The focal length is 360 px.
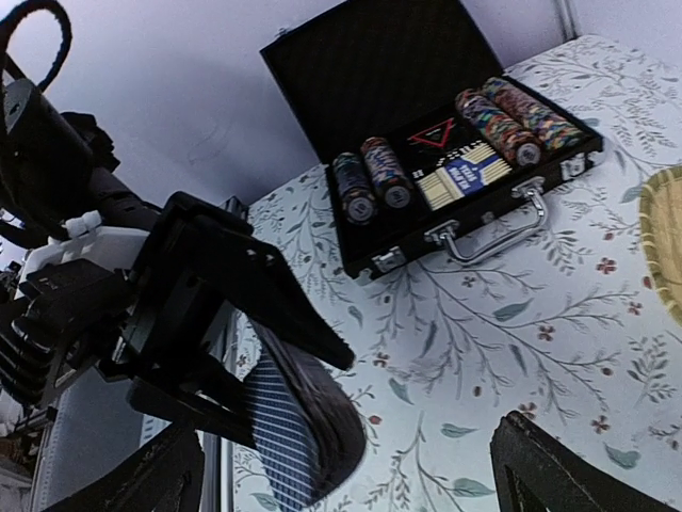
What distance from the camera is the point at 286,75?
1.584 feet

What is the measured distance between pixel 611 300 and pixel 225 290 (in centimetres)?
26.9

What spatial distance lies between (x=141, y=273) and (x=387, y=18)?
1.565 ft

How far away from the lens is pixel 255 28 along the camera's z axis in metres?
0.48

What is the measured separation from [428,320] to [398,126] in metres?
0.29

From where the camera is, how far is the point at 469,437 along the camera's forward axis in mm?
224

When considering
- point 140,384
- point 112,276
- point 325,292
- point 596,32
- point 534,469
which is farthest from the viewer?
point 596,32

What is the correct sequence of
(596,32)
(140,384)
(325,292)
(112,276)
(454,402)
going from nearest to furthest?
(112,276) < (140,384) < (454,402) < (325,292) < (596,32)

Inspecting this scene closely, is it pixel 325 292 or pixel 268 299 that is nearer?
pixel 268 299

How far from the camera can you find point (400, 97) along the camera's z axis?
47.4 centimetres

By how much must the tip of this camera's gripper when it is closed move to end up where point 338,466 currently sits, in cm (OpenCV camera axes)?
(-0.3, 1.8, 1.3)

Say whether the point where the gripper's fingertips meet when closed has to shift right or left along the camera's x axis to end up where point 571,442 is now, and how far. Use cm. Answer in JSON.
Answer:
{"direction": "right", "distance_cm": 14.9}

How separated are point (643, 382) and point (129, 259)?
312 millimetres

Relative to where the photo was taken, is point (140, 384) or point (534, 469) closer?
point (534, 469)

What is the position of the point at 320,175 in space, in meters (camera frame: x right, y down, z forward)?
(-0.035, -0.123, 0.562)

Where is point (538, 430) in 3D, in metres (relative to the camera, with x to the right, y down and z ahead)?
(0.049, 0.044, 0.075)

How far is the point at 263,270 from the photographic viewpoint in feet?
0.47

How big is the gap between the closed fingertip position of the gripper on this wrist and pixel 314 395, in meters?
0.02

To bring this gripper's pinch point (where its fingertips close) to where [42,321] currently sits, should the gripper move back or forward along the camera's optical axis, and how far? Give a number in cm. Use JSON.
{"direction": "back", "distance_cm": 2.9}

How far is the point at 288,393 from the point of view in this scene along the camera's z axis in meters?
0.12

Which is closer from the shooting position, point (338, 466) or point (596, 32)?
point (338, 466)

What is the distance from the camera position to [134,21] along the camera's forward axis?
435 mm

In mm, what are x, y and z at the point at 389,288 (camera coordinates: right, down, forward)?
(46, 34, 351)

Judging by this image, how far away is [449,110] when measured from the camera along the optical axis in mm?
448

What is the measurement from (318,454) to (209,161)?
626 mm

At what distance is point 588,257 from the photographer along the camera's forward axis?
0.26 meters

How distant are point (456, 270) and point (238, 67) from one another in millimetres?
465
